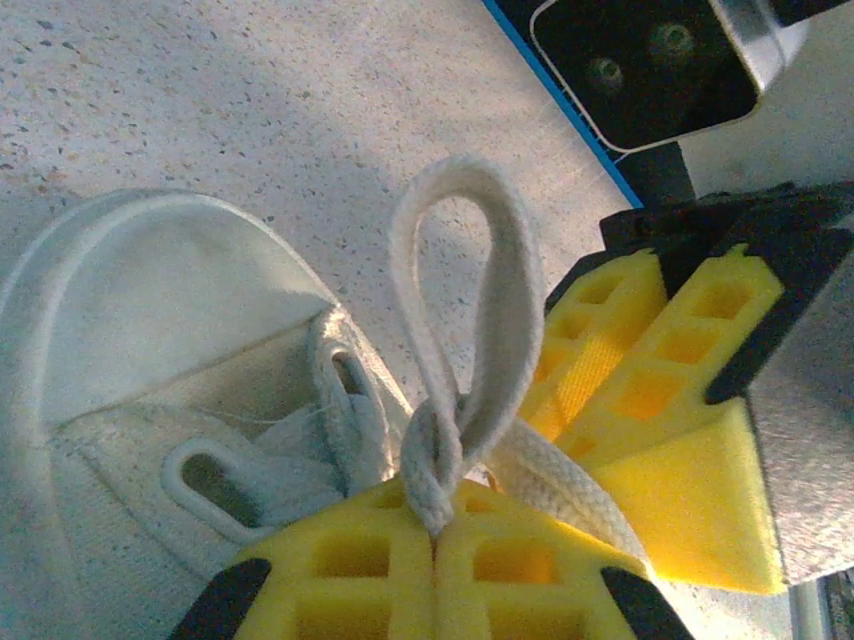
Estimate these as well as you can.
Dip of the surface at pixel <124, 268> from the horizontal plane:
14°
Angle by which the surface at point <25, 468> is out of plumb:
63°
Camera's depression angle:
37°
